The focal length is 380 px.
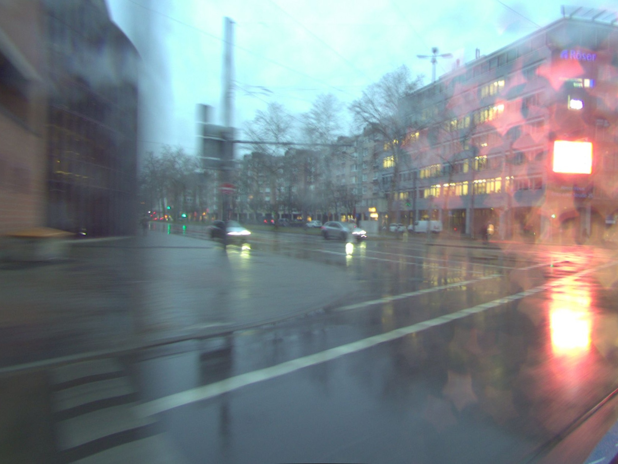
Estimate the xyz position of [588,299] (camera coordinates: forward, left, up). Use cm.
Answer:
(803, -602, -140)

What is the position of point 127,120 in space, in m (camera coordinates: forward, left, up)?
(5.47, 2.54, 1.51)

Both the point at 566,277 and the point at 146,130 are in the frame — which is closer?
the point at 146,130

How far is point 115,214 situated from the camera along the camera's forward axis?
2256 centimetres

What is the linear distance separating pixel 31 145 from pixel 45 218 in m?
3.52

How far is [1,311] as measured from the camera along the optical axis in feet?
20.5

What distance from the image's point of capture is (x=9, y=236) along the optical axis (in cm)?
1170

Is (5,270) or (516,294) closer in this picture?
(516,294)

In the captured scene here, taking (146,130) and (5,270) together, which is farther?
(5,270)

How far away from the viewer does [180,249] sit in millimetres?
17880

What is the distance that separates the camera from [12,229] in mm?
13090

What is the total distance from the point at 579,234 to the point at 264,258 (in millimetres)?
50295

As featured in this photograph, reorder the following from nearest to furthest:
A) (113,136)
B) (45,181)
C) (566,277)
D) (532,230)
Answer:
(566,277) < (45,181) < (113,136) < (532,230)

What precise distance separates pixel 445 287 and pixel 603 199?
47.7 m

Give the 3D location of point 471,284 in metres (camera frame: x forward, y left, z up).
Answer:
(9.98, -4.31, -1.33)

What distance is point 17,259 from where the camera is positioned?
11.8m

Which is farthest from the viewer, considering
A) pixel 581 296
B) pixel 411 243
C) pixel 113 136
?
pixel 411 243

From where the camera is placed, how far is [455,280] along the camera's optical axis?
34.9 feet

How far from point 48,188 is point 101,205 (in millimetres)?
3700

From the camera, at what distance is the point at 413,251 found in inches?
784

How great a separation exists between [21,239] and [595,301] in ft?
49.5

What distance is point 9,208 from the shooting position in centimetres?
1278

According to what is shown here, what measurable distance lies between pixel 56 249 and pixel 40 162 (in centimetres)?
537
